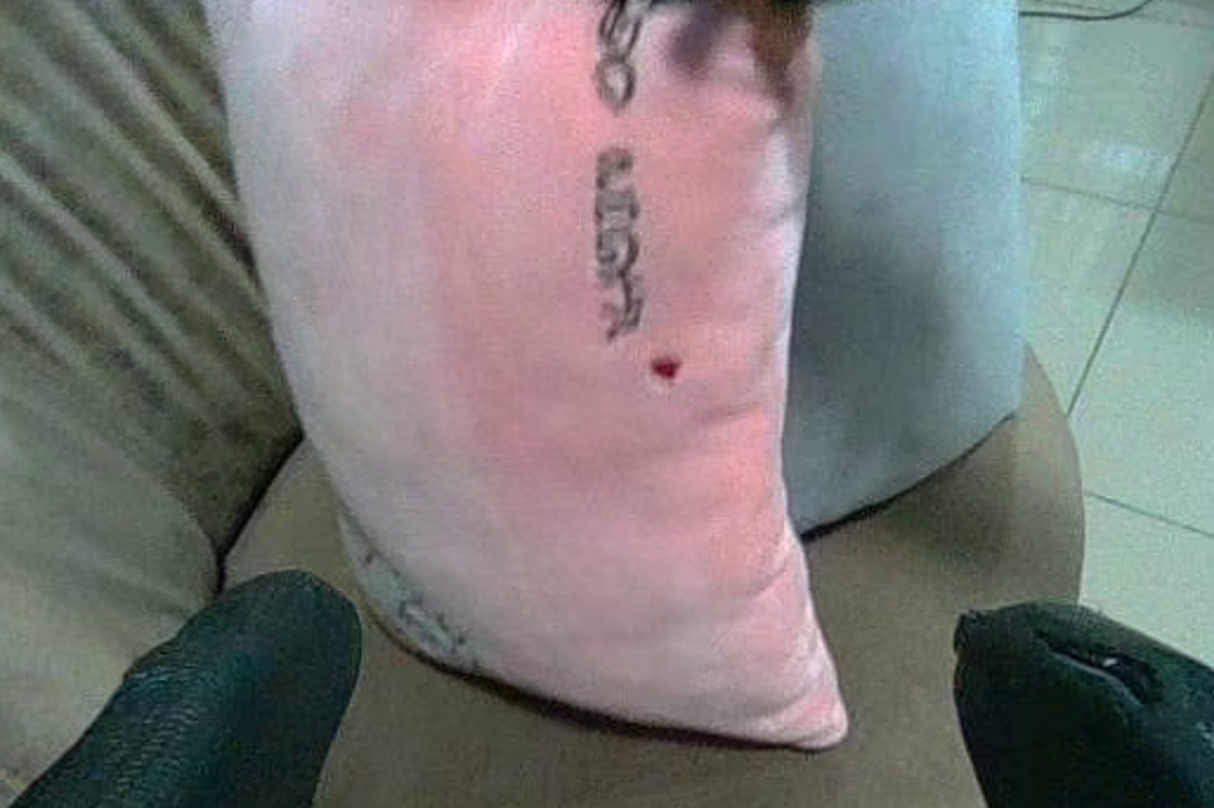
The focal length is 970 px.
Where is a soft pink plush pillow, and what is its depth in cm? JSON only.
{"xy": [523, 197], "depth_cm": 28.9}
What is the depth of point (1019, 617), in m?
0.09
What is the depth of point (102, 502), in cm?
52.0
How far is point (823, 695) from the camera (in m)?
0.46
